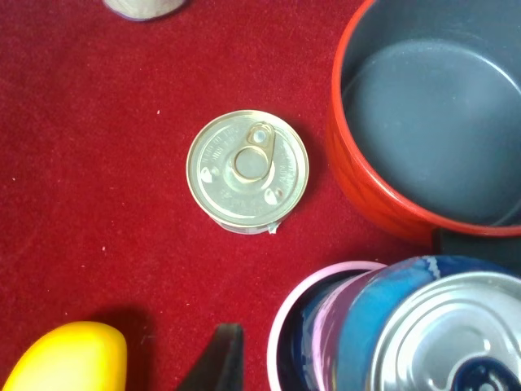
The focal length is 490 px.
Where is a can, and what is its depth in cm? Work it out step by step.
Location: (247, 162)
Edges: (210, 216), (283, 121)
Span in pixels = √((283 - 210)² + (216 - 121)²) = 120 px
Physical span ≈ 6.7 cm
Depth = focal length × physical span / span in pixels = 490 × 6.7 / 120 = 27.4 cm
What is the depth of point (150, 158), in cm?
30.4
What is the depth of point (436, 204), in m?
0.290
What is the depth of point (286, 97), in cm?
31.5
